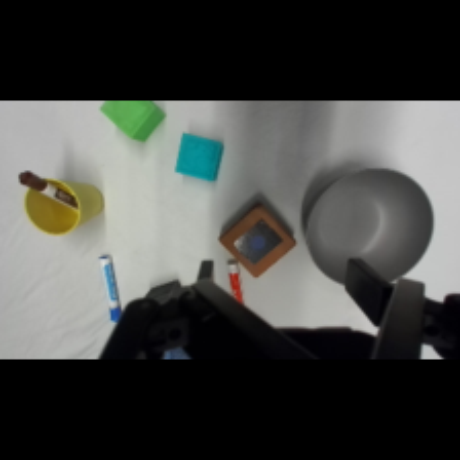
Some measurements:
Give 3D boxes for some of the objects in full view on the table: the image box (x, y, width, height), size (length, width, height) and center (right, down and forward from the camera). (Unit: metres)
- gray bowl: [306, 170, 127, 113], [0.172, 0.165, 0.049], [0.210, -0.007, 0.389] m

